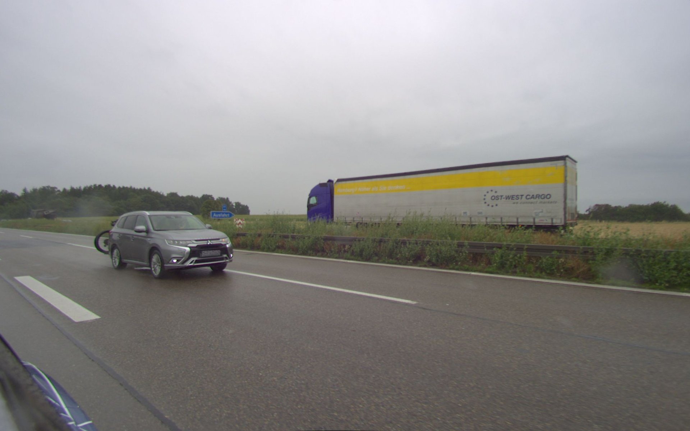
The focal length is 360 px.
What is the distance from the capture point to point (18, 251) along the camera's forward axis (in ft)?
55.4

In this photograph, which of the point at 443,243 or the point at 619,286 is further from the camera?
the point at 443,243

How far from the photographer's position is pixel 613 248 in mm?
7872

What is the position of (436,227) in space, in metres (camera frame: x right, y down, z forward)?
(3.09, 0.41, 11.48)

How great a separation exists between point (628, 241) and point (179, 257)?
11423 mm

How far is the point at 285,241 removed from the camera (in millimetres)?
14848

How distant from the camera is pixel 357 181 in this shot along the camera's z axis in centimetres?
2288

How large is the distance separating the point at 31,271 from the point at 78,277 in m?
2.74

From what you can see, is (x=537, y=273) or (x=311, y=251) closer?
(x=537, y=273)

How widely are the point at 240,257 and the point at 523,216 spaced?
495 inches

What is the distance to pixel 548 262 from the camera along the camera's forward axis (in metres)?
8.59

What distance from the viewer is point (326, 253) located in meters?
13.7

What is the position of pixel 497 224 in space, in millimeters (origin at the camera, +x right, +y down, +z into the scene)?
(4464, 280, 10105)

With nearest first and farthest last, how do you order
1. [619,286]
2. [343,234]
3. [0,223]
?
[619,286]
[343,234]
[0,223]

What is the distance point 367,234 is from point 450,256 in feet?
9.64

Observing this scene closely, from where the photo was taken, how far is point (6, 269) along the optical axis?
1063 centimetres

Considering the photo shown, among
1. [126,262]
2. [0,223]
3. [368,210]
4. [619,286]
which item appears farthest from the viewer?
[0,223]

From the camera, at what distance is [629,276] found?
25.4 ft

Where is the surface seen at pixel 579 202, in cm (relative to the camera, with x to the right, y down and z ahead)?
(1003, -47, 1500)

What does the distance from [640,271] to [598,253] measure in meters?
0.79

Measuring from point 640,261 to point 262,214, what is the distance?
15381 mm

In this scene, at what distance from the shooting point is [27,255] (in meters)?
15.1

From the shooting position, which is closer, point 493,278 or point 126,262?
point 493,278
